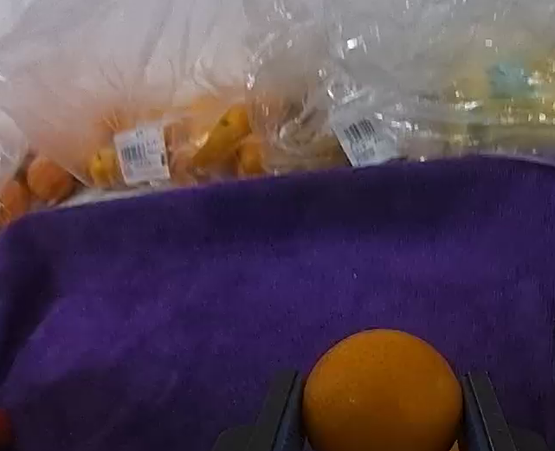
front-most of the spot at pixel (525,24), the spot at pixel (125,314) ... the spot at pixel (525,24)
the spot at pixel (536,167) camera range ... 21.3 cm
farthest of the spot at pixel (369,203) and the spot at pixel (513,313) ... the spot at pixel (369,203)
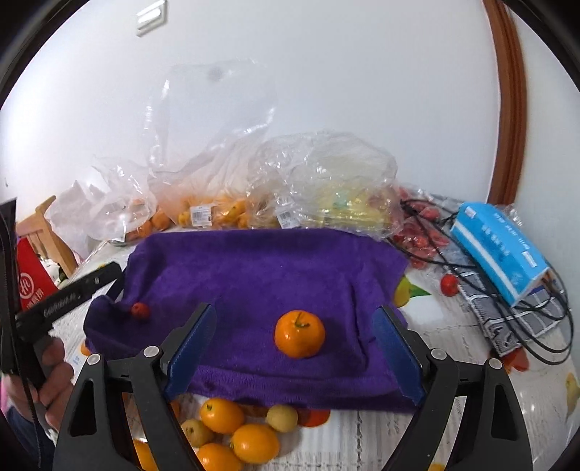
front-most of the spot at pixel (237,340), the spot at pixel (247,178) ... the spot at pixel (237,340)
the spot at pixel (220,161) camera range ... 27.0 cm
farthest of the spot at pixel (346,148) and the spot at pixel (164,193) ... the spot at pixel (164,193)
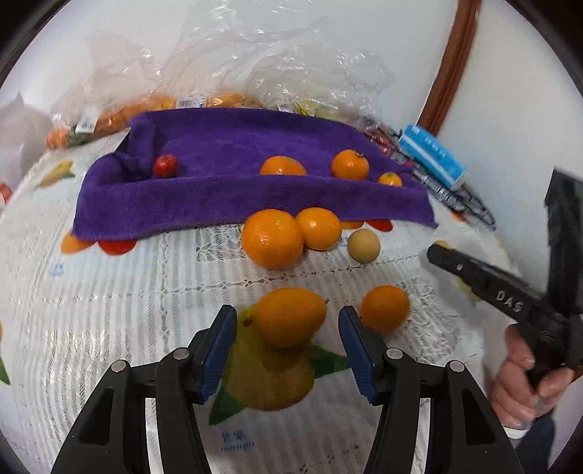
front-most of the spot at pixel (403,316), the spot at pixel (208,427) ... the spot at pixel (208,427)
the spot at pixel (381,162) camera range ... 26.8 cm
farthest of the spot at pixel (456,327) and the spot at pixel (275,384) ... the spot at pixel (456,327)
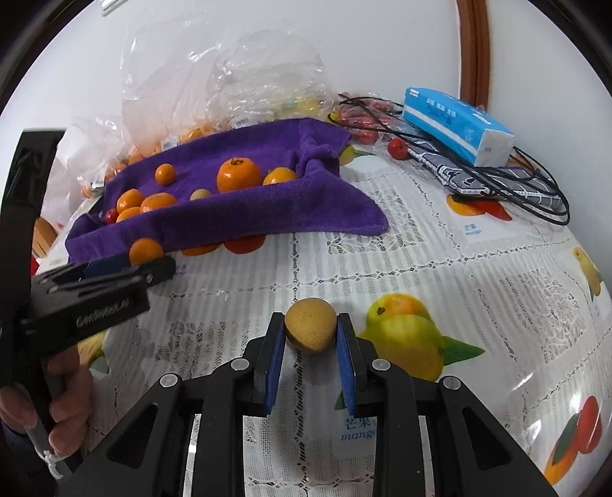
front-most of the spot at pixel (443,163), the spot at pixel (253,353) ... the spot at pixel (253,353)
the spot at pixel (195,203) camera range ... 16.8 cm
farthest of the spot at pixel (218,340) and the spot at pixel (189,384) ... the spot at pixel (218,340)
